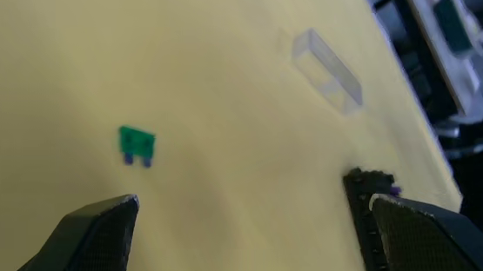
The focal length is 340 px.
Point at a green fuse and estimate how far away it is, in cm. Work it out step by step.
Location: (137, 142)
Endpoints: (120, 144), (153, 149)
Span in pixels = √((153 − 120)² + (149 − 144)²) = 33 px
Actual span ≈ 1.7 cm
Distance = focal length × actual span ÷ span in pixels = 340 × 1.7 ÷ 33 = 17.5 cm
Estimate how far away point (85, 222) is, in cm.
7.2
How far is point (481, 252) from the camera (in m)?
0.063
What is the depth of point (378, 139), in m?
0.414
